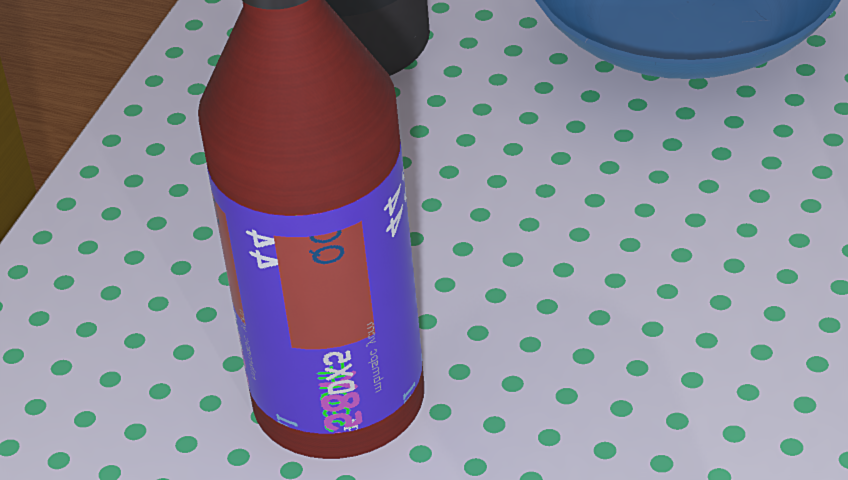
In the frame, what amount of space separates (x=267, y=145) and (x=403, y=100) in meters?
0.263

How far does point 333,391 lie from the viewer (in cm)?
75.1

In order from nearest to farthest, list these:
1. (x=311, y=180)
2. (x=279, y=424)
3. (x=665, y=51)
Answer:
(x=311, y=180), (x=279, y=424), (x=665, y=51)

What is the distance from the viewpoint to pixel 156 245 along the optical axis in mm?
872

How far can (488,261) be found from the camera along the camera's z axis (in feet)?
2.791

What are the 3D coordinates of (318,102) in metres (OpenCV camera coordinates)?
(-0.035, -0.045, 0.671)

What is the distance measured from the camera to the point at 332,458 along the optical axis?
778 millimetres

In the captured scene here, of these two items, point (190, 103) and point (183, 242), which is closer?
point (183, 242)

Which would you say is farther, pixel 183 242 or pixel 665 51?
pixel 665 51

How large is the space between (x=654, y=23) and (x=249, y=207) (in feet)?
1.058

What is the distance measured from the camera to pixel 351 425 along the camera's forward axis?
2.511 ft

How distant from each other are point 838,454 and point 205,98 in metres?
0.273

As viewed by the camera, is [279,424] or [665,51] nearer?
[279,424]

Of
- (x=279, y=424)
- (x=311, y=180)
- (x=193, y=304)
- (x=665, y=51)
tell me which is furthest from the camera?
(x=665, y=51)

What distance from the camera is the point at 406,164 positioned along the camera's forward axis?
89.9 cm

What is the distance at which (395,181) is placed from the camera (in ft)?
2.327

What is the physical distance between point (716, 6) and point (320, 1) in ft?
1.118

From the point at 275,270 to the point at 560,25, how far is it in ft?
0.819

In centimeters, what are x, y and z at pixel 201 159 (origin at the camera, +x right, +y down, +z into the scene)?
(-10.0, -3.6, 91.1)

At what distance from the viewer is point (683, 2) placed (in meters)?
0.964

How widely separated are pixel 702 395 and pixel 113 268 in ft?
0.841

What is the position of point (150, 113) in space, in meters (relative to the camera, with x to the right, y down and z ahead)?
(-0.126, -0.058, 0.937)

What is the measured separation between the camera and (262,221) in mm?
695
